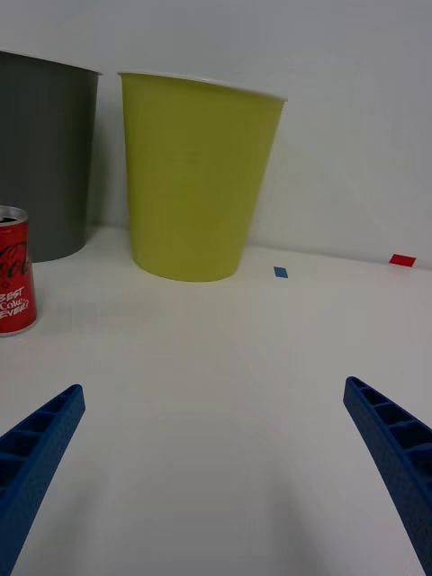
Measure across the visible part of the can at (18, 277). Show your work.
Real size ≈ 10.7 cm
Endpoints: (18, 209), (18, 331)
Apparent size = 331 − 209 = 122 px
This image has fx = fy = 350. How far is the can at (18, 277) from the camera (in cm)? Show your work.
Distance = focal length × real size ÷ apparent size = 350 × 10.7 ÷ 122 = 30.7 cm
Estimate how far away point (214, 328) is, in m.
0.372
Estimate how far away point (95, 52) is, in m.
0.486
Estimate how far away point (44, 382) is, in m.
0.269
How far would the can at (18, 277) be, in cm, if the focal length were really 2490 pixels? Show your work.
Distance = focal length × real size ÷ apparent size = 2490 × 10.7 ÷ 122 = 218.4 cm
